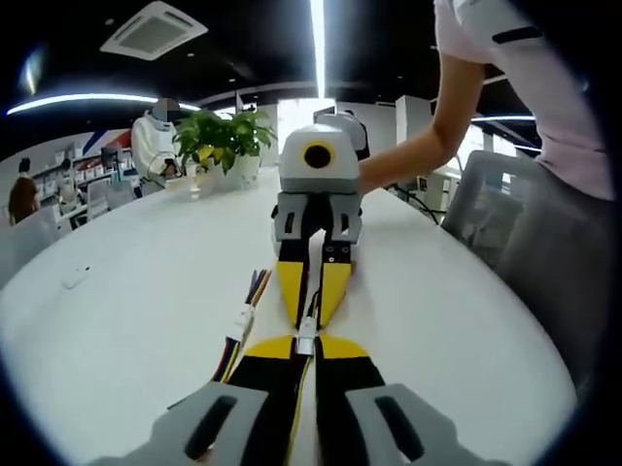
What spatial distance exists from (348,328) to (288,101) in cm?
576.5

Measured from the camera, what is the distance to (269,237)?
0.949 ft

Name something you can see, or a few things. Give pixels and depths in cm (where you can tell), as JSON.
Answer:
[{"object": "small white JST connector", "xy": [306, 334], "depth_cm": 12.4}, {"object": "table", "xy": [117, 321]}, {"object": "spare cable", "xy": [240, 328]}, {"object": "potted plant", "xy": [223, 141], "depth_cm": 58.2}]

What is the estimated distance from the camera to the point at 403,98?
3679 millimetres

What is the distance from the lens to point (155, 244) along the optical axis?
273 mm

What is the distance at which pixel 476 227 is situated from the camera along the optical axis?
0.249 meters

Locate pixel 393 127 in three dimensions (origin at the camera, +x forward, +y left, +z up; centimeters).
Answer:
(444.4, -216.2, 292.0)

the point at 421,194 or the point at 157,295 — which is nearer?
the point at 157,295

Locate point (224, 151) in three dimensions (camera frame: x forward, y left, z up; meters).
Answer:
(0.574, 0.275, 0.282)

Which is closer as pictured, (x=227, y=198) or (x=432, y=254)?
(x=432, y=254)

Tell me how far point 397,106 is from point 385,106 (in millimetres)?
330

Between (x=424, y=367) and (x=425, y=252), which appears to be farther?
(x=425, y=252)

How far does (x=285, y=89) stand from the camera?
422.8 cm

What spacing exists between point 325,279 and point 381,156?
0.792 ft

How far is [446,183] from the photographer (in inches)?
128.69

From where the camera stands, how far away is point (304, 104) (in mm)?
4516

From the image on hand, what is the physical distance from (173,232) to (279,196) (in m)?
0.251

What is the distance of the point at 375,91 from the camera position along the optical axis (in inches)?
151.95
